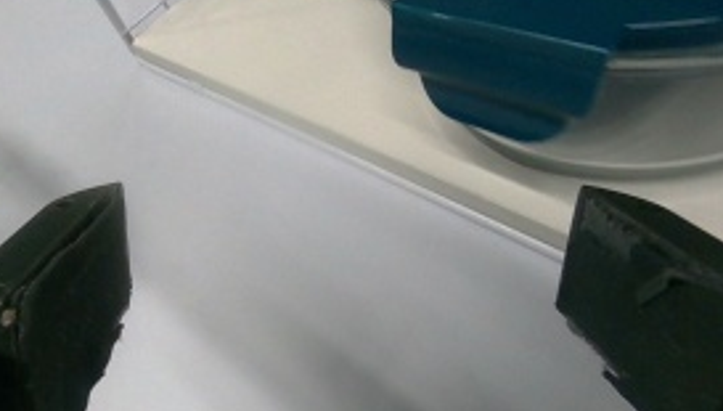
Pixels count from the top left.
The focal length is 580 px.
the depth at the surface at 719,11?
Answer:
11.4 centimetres
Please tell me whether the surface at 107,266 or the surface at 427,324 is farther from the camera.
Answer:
the surface at 427,324
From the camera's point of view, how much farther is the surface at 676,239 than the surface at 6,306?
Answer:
2.3 centimetres
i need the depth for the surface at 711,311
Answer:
7.3 centimetres
